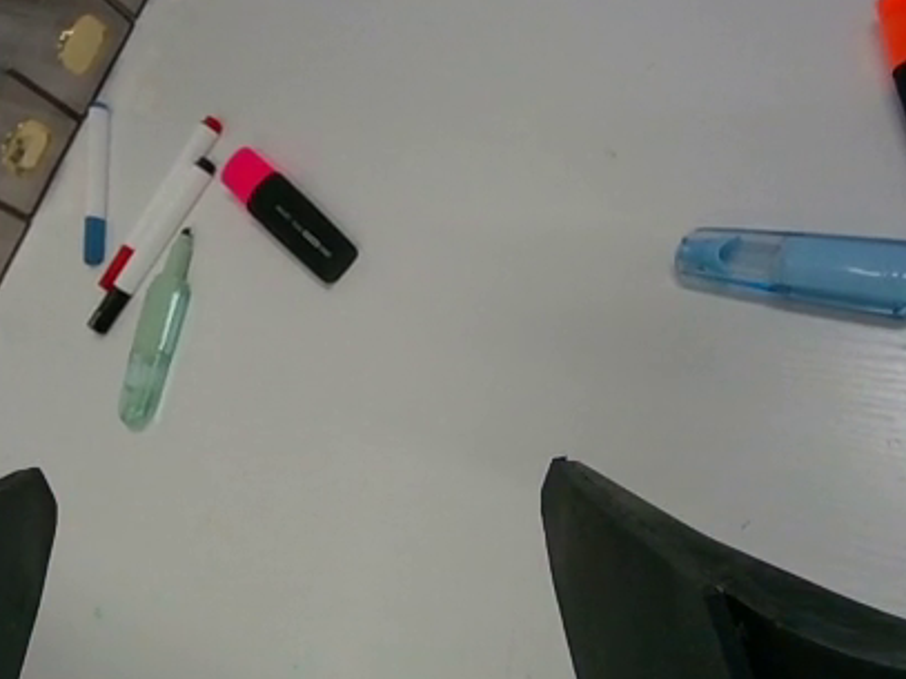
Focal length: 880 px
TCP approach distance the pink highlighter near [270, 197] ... 286 mm
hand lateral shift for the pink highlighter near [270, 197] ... Left by 23 mm
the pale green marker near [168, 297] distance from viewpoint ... 491 mm
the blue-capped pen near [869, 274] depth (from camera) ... 297 mm
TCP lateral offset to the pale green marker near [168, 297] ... Left by 82 mm
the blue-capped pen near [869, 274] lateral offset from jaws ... Right by 190 mm
